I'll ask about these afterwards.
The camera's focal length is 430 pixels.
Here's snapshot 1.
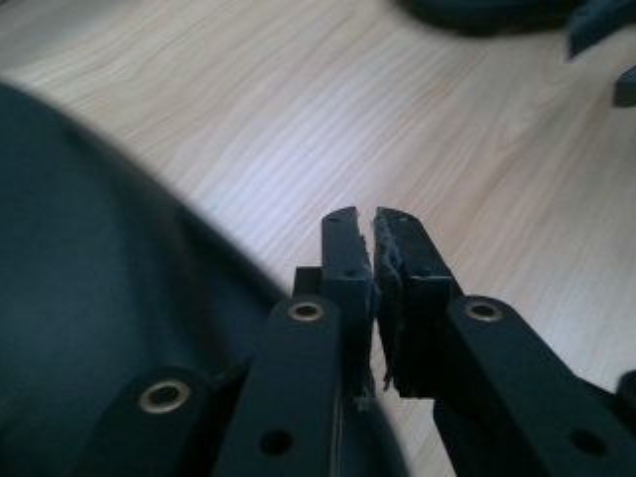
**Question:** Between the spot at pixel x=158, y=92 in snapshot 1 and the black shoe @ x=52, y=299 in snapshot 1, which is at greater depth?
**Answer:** the spot at pixel x=158, y=92 in snapshot 1

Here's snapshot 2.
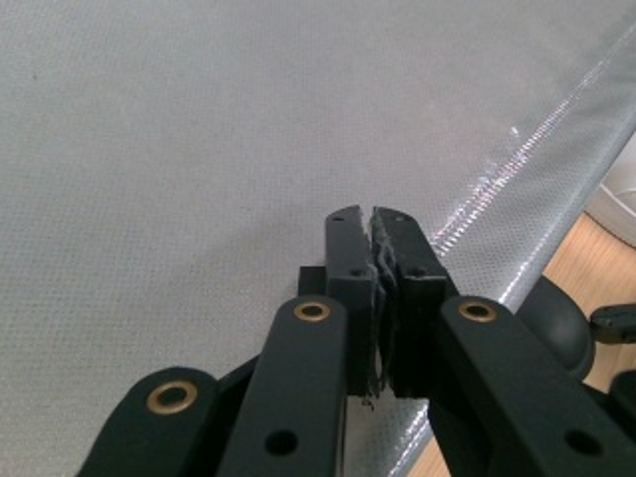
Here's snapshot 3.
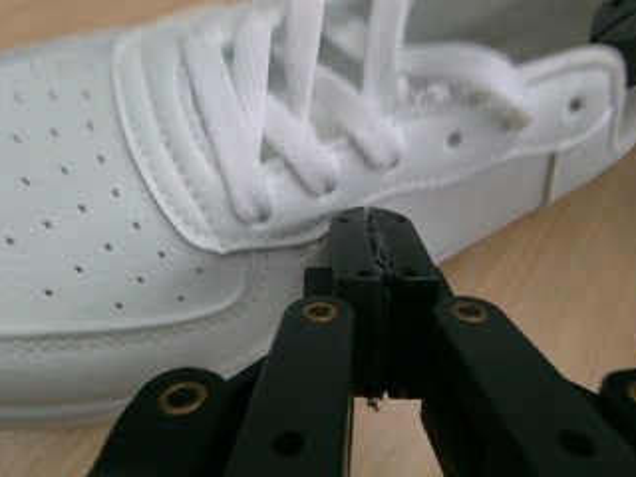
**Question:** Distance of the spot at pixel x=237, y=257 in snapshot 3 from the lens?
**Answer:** about 11.7 centimeters

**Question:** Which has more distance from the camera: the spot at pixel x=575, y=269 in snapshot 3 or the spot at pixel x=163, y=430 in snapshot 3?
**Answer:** the spot at pixel x=575, y=269 in snapshot 3

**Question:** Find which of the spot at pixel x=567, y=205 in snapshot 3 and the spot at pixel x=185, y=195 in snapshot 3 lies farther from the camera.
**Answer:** the spot at pixel x=567, y=205 in snapshot 3

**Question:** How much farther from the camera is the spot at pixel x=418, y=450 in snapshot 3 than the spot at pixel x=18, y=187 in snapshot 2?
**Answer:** 3.5 centimeters

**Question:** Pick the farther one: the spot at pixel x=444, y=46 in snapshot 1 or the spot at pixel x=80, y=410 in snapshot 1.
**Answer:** the spot at pixel x=444, y=46 in snapshot 1

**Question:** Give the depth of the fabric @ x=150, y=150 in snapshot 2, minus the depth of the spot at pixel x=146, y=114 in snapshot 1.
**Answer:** -7.0 centimeters

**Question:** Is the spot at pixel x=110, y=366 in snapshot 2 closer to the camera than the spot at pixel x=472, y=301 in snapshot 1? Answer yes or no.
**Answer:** no

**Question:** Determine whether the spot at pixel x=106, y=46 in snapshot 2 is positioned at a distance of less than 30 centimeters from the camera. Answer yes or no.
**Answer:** yes

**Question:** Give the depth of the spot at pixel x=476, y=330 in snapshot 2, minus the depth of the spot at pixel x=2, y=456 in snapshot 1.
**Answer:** -8.4 centimeters

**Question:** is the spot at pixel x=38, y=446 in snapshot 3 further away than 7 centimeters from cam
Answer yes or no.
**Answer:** yes

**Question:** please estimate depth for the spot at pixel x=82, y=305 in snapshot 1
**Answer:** about 17.5 centimeters

